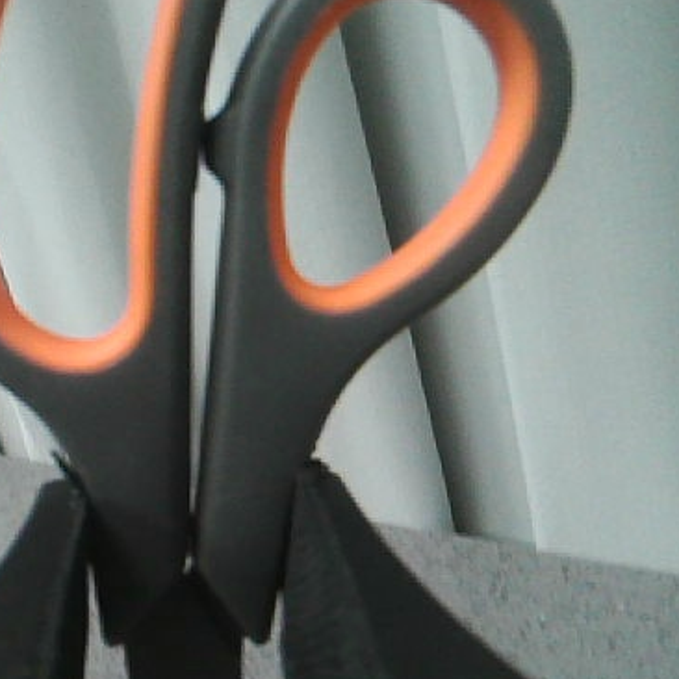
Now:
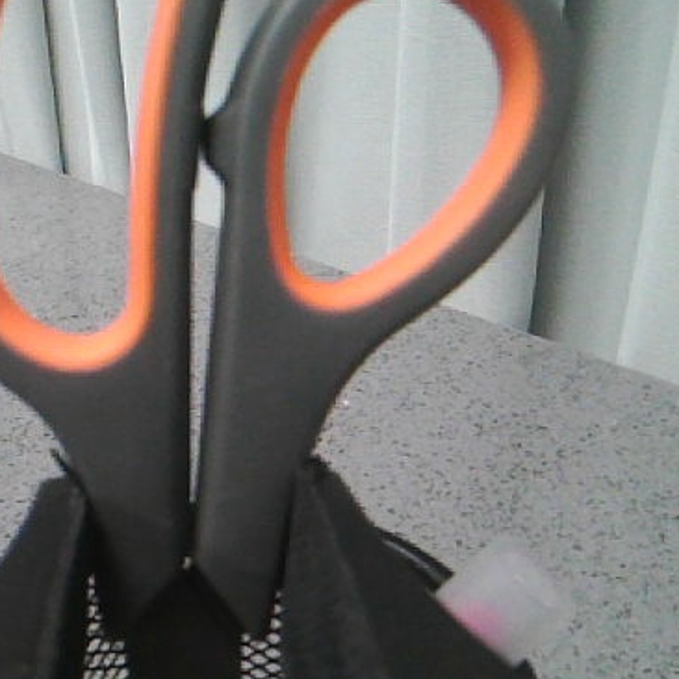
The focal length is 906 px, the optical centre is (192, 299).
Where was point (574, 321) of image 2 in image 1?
[489, 511]
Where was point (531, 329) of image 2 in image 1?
[454, 528]
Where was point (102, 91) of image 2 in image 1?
hidden
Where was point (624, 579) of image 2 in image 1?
out of view
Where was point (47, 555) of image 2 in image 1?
on the gripper
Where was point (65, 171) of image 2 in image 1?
[1, 451]
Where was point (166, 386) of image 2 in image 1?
moved
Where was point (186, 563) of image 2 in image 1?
moved
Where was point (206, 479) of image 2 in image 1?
moved
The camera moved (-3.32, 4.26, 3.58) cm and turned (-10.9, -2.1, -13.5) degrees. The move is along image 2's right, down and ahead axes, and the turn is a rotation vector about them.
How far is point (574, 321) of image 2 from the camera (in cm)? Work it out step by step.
Same point in image 1: (489, 511)
Lens distortion: small
With the camera's turn undone = (489, 511) rotated by (10.9, 2.1, 13.5) degrees = (479, 403)
Shift in x = 479 − 574 = -95 px
Pixels from centre = 479 − 192 = 287 px
Depth = (focal length × move right − pixels from centre × move ahead) / shift = (906 × (-3.32) − 287 × 3.58) / (-95) = (-3007.92 − 1027.46) / (-95) = -4035.38 / (-95) = 42.5 cm
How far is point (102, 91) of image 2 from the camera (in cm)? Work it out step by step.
Same point in image 1: hidden, so can't triangulate
Depth by eye ≈ 58.1 cm
